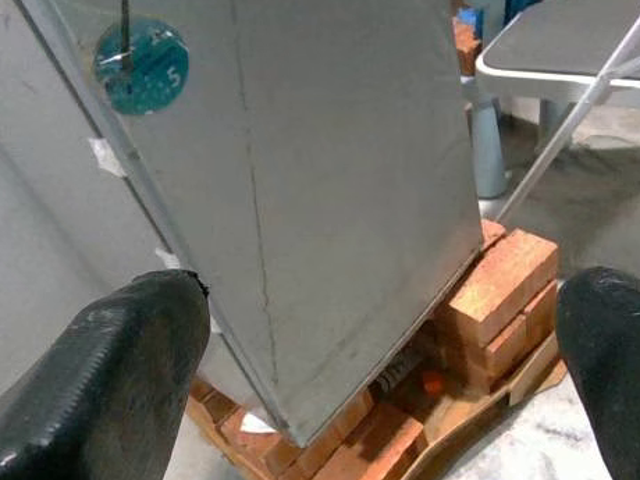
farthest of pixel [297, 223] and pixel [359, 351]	Pixel [359, 351]
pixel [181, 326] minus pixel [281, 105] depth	-0.441 meters
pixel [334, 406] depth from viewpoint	0.711 meters
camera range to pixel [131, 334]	0.074 meters
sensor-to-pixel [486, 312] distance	0.813 meters
